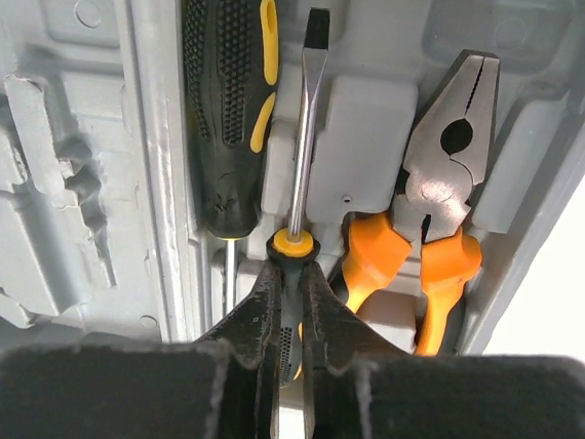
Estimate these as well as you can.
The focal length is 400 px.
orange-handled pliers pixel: [439, 182]
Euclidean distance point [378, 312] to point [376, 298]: 0.005 meters
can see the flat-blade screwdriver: yes
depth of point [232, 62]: 0.105 meters
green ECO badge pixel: not found
